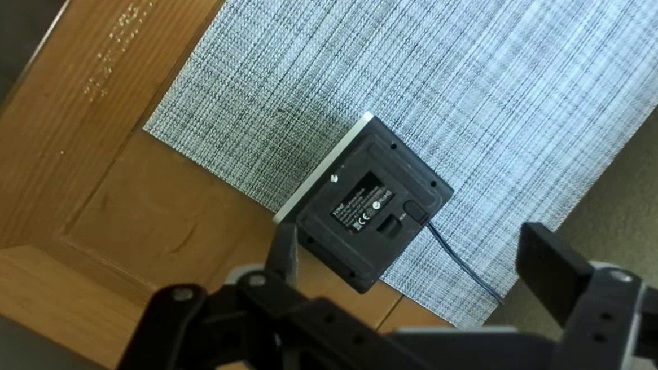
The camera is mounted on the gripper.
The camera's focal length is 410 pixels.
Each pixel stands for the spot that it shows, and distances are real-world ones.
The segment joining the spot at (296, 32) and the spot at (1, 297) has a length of 30.7 cm.
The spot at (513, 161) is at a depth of 34.7 cm.
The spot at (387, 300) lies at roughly 36.2 cm from the camera.
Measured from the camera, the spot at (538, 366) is 8.4 cm away.
